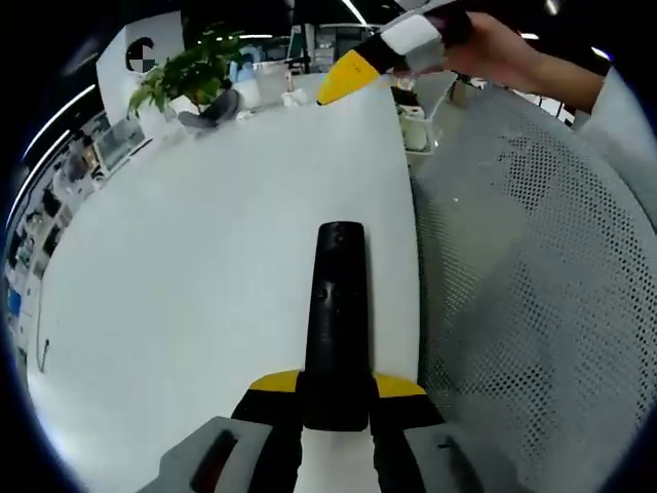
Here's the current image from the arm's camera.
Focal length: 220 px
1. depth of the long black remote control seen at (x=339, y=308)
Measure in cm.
12 centimetres
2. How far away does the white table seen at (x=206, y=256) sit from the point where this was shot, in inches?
7 inches
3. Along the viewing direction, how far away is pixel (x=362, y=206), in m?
0.21 metres
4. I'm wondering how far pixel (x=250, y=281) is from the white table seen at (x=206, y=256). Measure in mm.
60 millimetres
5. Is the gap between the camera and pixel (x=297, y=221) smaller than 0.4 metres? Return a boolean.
True
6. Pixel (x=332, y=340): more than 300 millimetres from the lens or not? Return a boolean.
False
